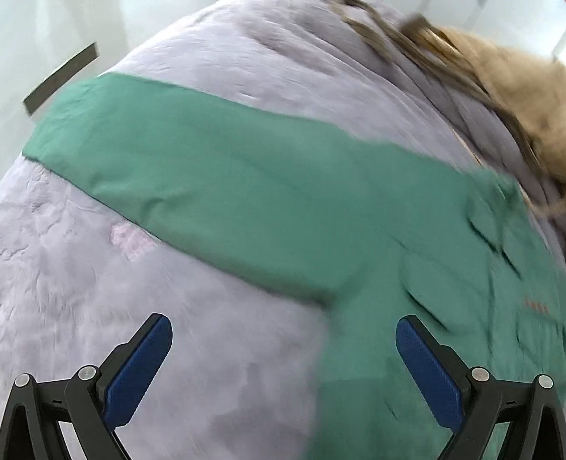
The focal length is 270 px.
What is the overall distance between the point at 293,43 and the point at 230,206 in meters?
0.36

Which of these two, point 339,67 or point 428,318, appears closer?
point 428,318

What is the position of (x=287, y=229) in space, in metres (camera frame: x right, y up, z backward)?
(0.004, 0.000, -0.239)

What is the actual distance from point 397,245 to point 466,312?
0.12 m

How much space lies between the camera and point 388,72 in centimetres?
42.3

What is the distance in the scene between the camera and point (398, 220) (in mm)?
271

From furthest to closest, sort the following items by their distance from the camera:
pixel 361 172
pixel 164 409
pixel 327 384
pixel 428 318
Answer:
pixel 361 172 > pixel 428 318 > pixel 327 384 > pixel 164 409

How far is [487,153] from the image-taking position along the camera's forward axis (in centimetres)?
40.7

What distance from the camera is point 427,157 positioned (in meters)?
0.33

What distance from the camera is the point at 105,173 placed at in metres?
0.22

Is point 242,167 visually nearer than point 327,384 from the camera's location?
No

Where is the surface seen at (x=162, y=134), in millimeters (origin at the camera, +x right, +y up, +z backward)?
(-130, 104, -257)

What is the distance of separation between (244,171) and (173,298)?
13.7cm

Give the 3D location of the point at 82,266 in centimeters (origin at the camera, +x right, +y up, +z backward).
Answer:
(-17.1, -3.1, -18.1)

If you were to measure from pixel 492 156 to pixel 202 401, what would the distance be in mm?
603

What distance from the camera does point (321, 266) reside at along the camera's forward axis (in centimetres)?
23.1

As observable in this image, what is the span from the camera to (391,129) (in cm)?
34.7

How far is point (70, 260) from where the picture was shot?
18.0cm

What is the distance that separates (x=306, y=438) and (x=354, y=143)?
0.31 meters

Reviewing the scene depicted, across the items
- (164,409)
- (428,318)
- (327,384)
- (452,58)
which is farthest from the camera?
(452,58)

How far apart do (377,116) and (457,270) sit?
9.47 inches

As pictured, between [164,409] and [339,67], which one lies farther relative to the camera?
[339,67]

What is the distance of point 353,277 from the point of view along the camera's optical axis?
23.4 cm
